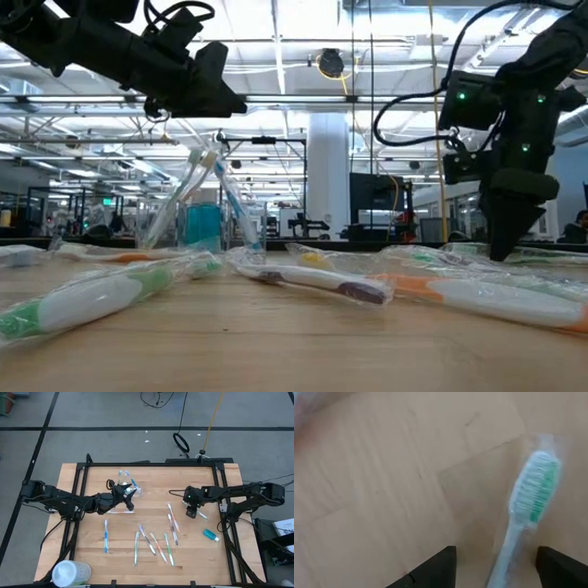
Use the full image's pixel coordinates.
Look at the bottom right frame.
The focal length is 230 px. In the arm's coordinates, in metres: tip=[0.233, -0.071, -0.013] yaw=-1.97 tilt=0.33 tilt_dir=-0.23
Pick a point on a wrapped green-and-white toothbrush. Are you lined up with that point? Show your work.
Wrapped green-and-white toothbrush: at (531, 487)
Spot straight below the gripper: (496, 554)
Offset right in the picture ≈ 0.015 m
Offset up in the picture ≈ 0.032 m
Picture right, in the arm's axes = (cos(yaw), sin(yaw)) = (cos(-1.97), sin(-1.97)) = (-0.389, -0.921)
Picture up, in the arm's axes = (-sin(yaw), cos(yaw)) = (0.921, -0.389)
Move = offset right × picture right + offset up × picture up = 0.015 × (-0.389, -0.921) + 0.032 × (0.921, -0.389) = (0.024, -0.026) m
Goal = tip + move = (0.233, -0.071) + (0.024, -0.026) = (0.257, -0.097) m
Length of the move = √(0.024² + (-0.026)²) = 0.035 m
Lined up (within 0.02 m)? 0.035 ≥ 0.02, so no
